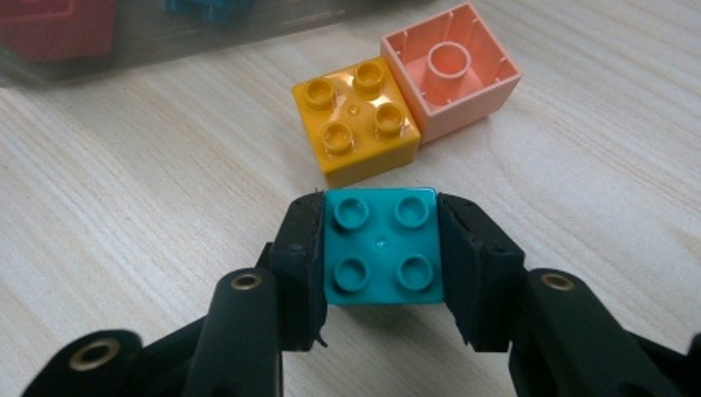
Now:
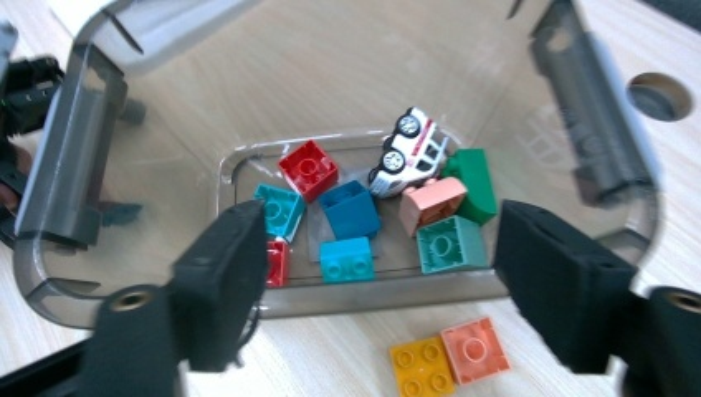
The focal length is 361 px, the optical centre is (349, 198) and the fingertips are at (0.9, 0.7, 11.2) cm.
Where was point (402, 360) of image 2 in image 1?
[315, 97]
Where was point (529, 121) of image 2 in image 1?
out of view
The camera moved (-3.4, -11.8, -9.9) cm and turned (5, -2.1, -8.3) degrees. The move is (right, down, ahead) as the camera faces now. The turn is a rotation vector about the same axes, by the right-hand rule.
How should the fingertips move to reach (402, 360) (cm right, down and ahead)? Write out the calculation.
Same point in image 1: (315, 97)
Lens distortion: small
Without the rotation = (315, 97) rotated by (-5, 2.1, 8.3) degrees = (341, 128)
Shift in y = 128 - 360 = -232 px
Pixels from centre = 128 - 198 = -70 px
Depth = (focal length * move down - pixels from centre * move ahead) / shift = (361 * (-11.8) - (-70) * (-9.9)) / (-232) = (-4259.8 - 693) / (-232) = -4952.8 / (-232) = 21.3 cm
Right of the camera = (x - centre x) * depth / focal length = (402 - 349) * 21.3 / 361 = 3.1 cm
Down from the camera = (y - centre y) * depth / focal length = (360 - 198) * 21.3 / 361 = 9.6 cm
Offset = (right, down, depth) - fingertips = (3.1, 9.6, 21.3) - (0.9, 0.7, 11.2) = (2.2, 8.9, 10.1) cm
Would closing now pinch that exact spot? no
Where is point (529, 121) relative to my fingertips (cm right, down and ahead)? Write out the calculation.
Same point in image 1: out of view, so can't triangulate
Depth by eye ≈ 19.5 cm
Right of the camera = (x - centre x) * depth / focal length = (529 - 349) * 19.5 / 361 = 9.7 cm
Down from the camera = (y - centre y) * depth / focal length = (121 - 198) * 19.5 / 361 = -4.2 cm
Offset = (right, down, depth) - fingertips = (9.7, -4.2, 19.5) - (0.9, 0.7, 11.2) = (8.8, -4.9, 8.3) cm
Would closing now pinch that exact spot? no
